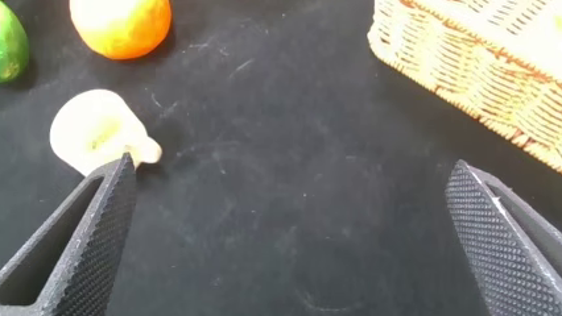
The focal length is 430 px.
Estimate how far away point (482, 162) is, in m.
0.255
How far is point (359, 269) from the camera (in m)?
0.248
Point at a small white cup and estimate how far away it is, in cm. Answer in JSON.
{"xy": [96, 131], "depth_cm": 27.6}
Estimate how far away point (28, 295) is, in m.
0.088
